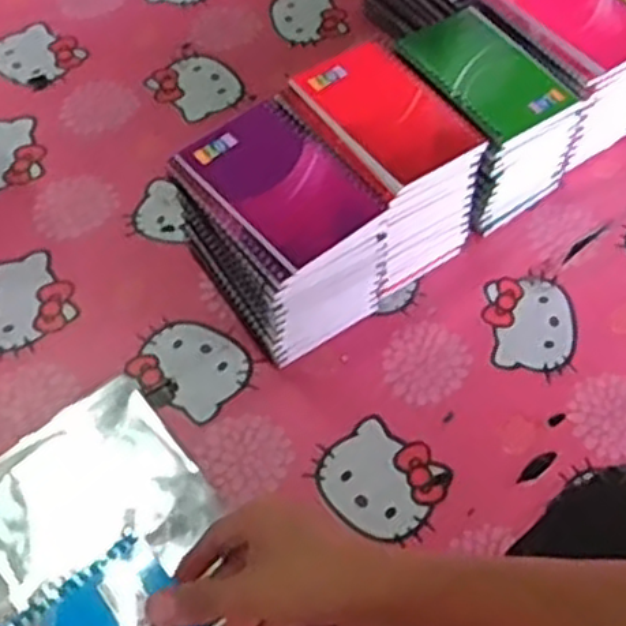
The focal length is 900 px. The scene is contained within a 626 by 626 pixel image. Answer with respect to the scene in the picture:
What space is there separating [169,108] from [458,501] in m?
0.437

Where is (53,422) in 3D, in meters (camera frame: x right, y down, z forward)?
(-0.176, 0.071, 0.660)

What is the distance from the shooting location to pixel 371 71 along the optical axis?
26.65 inches

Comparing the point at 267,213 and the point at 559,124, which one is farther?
the point at 559,124

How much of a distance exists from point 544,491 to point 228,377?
0.239 meters

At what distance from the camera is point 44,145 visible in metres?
0.798

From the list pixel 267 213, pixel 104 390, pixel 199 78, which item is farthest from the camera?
pixel 199 78

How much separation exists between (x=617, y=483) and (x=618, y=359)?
9.9 cm

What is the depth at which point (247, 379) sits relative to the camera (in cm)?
67.4

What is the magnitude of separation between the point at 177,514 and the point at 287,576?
5.76 inches

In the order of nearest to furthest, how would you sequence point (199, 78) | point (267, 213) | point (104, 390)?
point (267, 213) < point (104, 390) < point (199, 78)

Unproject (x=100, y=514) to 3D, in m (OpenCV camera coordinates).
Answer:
(-0.136, 0.127, 0.627)

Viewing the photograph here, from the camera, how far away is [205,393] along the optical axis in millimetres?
669

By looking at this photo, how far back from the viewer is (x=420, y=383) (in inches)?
26.42

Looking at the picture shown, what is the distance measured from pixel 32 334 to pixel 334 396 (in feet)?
0.751

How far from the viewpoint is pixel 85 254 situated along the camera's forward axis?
0.735 metres

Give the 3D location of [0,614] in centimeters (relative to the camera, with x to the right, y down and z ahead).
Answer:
(-18.7, 17.9, 60.1)

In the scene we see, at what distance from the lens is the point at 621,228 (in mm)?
754

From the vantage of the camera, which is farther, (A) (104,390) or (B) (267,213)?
(A) (104,390)

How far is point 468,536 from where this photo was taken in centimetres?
61.7

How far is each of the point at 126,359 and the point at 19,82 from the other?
0.321 metres

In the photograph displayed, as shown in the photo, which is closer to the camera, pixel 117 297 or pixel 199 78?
pixel 117 297

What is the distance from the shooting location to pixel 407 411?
661 millimetres
